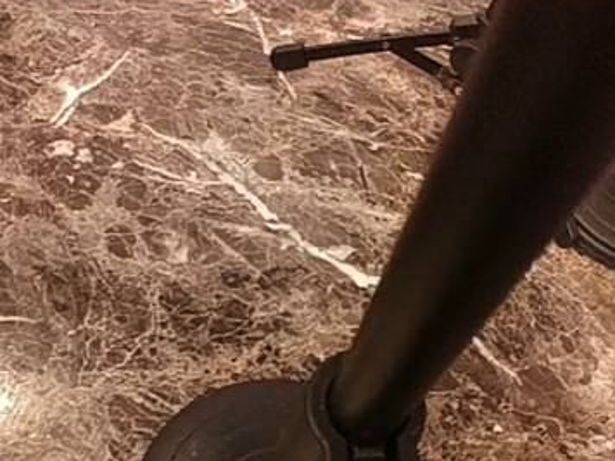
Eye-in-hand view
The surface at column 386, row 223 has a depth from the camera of 29.5 cm.
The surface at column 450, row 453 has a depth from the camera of 23.1 cm.
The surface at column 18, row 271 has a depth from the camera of 25.1 cm.
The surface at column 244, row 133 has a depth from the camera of 31.5 cm.
